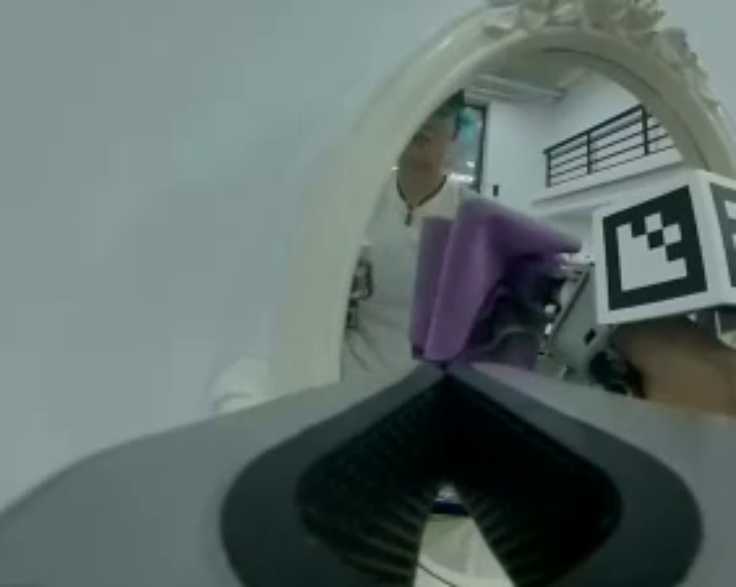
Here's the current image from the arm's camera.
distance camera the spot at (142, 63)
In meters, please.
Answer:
Roughly 0.256 meters
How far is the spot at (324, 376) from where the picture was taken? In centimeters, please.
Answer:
Roughly 29.6 centimeters
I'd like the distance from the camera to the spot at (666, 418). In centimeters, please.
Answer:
Roughly 7.4 centimeters
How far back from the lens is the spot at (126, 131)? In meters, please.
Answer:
Roughly 0.262 meters
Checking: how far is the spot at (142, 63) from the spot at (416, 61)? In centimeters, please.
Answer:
Roughly 21.9 centimeters
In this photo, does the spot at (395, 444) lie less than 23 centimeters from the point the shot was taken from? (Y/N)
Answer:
Y
